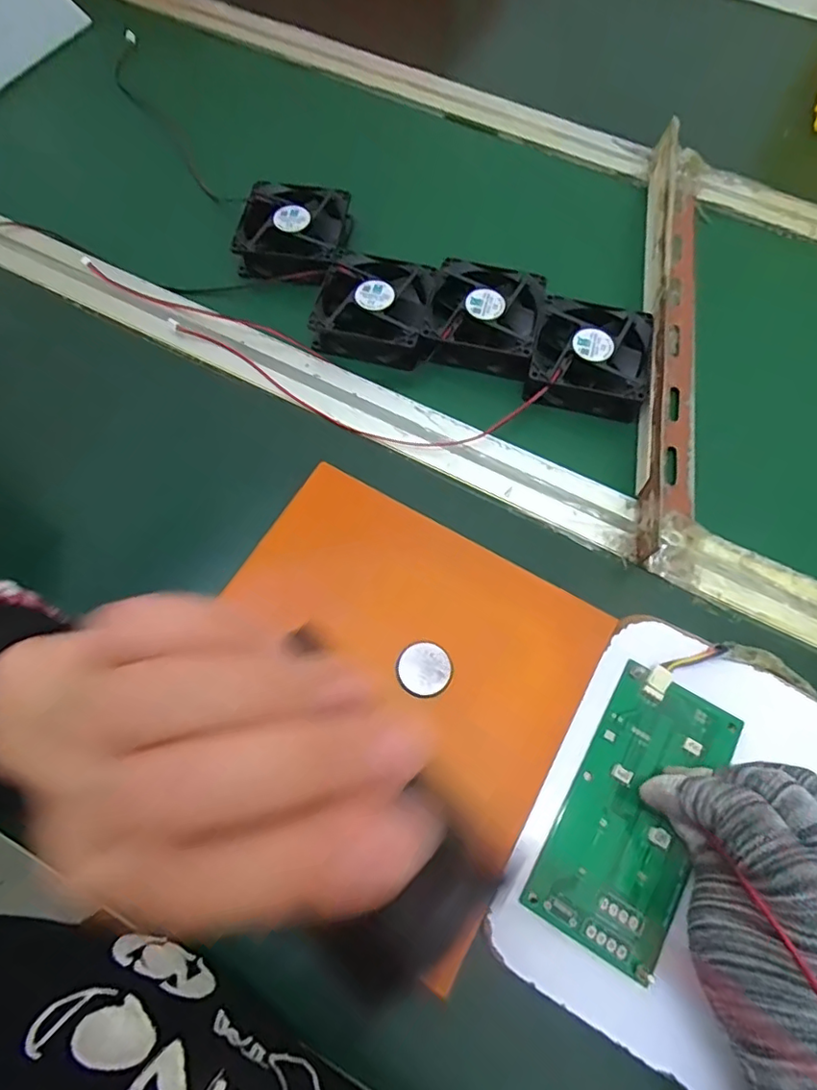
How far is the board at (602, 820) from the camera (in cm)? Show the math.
Endpoints: (698, 696), (582, 947)
Actual size ≈ 13.9 cm
Size in pixels = √((698 - 582)² + (947 - 696)²) = 277 px
Focal length ≈ 570 px
Depth = focal length × actual size / size in pixels = 570 × 13.9 / 277 = 28.6 cm
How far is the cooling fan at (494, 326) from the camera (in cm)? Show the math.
Endpoints: (430, 307), (537, 330)
Actual size ≈ 8.1 cm
Size in pixels = √((537 - 430)² + (330 - 307)²) = 109 px
Depth = focal length × actual size / size in pixels = 570 × 8.1 / 109 = 42.4 cm
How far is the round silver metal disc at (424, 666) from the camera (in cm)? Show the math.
Endpoints: (395, 670), (453, 670)
Actual size ≈ 3.1 cm
Size in pixels = 453 - 395 = 58 px
Depth = focal length × actual size / size in pixels = 570 × 3.1 / 58 = 30.5 cm
